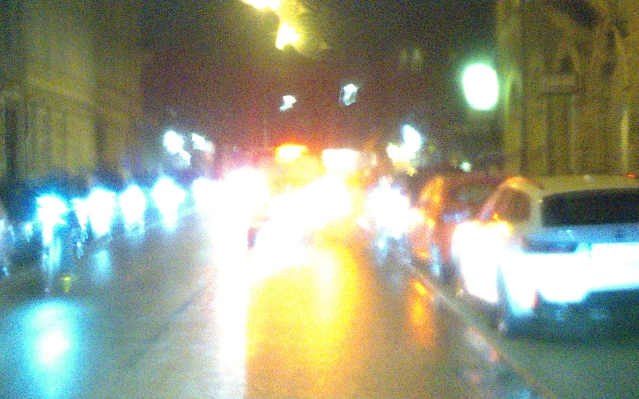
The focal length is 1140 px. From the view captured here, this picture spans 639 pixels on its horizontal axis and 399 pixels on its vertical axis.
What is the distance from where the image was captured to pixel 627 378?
9.86 metres

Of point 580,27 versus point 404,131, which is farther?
point 404,131

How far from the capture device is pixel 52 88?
40027mm

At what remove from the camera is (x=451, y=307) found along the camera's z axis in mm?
12971

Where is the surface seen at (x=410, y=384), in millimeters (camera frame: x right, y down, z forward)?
(719, 1453, 8828)

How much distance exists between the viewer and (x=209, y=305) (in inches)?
524

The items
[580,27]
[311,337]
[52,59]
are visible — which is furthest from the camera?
[52,59]

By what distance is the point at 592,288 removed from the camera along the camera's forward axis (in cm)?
991

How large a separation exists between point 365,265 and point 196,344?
8.26 meters

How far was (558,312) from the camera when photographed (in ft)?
32.9

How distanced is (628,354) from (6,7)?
1142 inches

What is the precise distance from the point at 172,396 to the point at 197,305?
565cm

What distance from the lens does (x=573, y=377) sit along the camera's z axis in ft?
28.9

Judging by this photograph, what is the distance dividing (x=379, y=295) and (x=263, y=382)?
19.4ft

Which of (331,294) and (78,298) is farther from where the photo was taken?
(78,298)

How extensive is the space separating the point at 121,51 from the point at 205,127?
23.0m

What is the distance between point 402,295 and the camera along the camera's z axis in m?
14.2

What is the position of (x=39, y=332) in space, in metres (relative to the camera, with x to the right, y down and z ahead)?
(-2.80, 1.38, 11.50)

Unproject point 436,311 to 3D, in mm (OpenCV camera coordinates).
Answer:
(1349, 1311, 12971)

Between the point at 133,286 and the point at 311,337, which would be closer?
the point at 311,337

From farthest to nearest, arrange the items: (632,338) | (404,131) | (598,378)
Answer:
(404,131) → (632,338) → (598,378)

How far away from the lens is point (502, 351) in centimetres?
999

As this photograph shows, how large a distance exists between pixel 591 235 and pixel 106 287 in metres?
7.70
